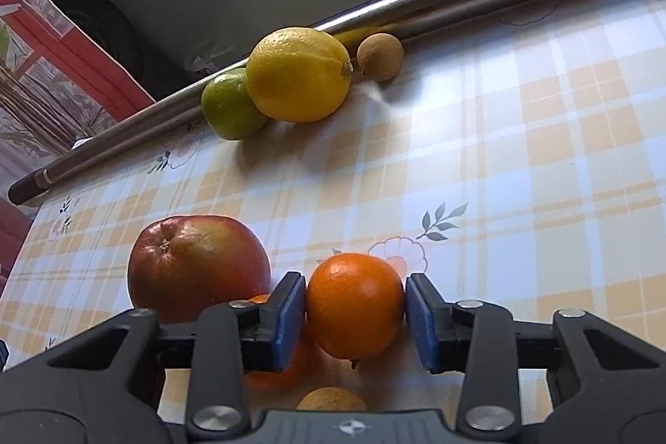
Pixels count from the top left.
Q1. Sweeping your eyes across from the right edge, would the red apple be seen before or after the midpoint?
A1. after

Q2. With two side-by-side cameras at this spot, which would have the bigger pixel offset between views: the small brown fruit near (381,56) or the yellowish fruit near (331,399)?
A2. the yellowish fruit

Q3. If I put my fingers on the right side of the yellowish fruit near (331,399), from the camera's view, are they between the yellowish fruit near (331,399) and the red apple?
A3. no

